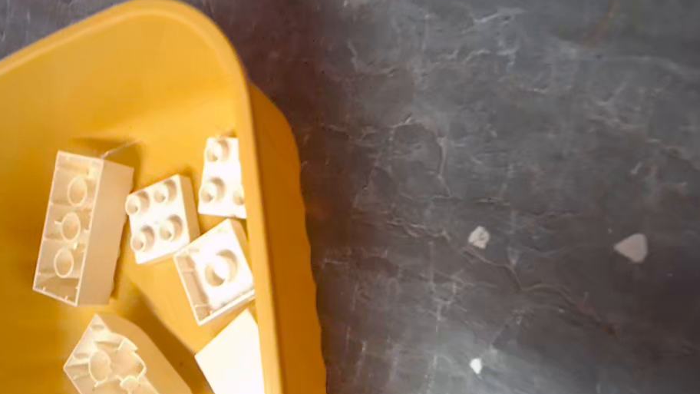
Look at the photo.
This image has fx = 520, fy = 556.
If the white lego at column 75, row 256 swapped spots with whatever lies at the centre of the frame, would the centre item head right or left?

left

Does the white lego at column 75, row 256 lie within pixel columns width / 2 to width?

no

